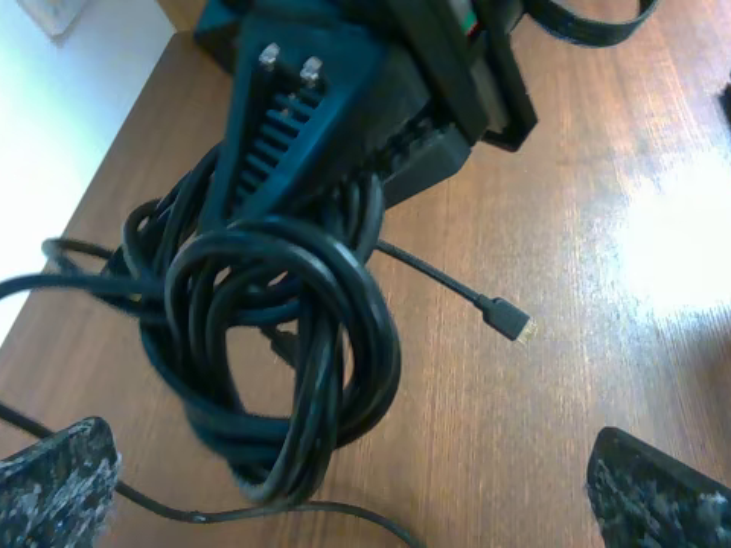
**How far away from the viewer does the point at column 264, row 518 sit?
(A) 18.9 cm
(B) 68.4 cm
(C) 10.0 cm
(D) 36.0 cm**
(D)

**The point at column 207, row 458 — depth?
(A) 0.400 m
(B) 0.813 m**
(A)

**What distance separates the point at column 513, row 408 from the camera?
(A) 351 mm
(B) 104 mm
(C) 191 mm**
(A)

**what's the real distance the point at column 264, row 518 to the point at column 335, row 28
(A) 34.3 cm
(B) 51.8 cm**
(A)

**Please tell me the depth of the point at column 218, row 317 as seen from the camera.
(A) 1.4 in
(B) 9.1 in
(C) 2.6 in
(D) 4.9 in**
(D)

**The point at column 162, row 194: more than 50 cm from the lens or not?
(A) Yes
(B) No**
(A)

